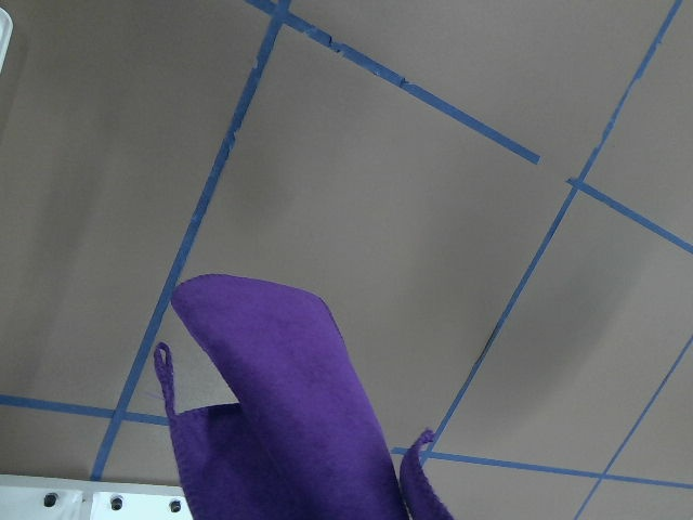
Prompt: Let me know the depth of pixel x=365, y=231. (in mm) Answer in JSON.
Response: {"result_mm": 518}

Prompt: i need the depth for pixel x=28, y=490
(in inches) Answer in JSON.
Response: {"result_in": 18.6}

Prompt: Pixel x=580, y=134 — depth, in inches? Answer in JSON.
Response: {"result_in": 22.6}

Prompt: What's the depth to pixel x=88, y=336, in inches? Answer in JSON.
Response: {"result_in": 17.8}

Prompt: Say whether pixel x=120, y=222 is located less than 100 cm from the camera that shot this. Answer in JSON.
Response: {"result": true}

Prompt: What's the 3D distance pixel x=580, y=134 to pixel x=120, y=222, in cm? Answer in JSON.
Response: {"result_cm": 49.5}

